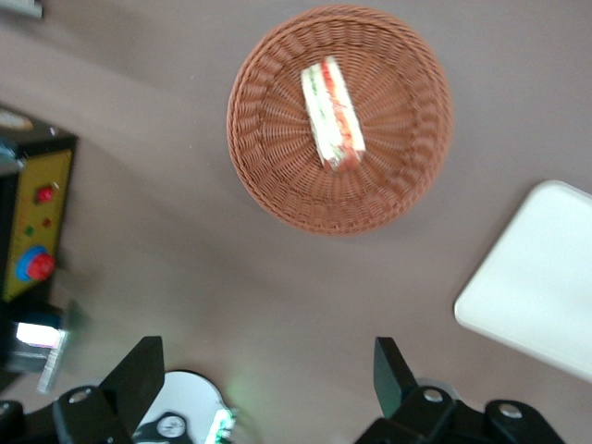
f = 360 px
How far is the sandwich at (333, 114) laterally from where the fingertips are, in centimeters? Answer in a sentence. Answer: To line the gripper up with the sandwich at (333, 114), it needs to move 5.6 centimetres to the right.
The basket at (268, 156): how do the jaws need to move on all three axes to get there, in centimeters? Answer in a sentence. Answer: Relative to the gripper's fingertips, the basket at (268, 156) is positioned 3.0 centimetres to the left, 9.3 centimetres up and 38.9 centimetres forward.
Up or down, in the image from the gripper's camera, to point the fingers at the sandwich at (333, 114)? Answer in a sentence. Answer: In the camera picture, the jaws need to travel toward the sandwich at (333, 114) by going up.
